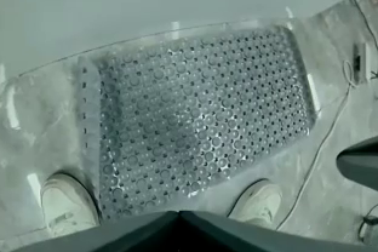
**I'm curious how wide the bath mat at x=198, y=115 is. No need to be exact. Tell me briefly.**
The bath mat at x=198, y=115 measures 39cm across.

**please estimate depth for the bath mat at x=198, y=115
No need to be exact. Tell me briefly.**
The distance from the camera to the bath mat at x=198, y=115 is 43cm.

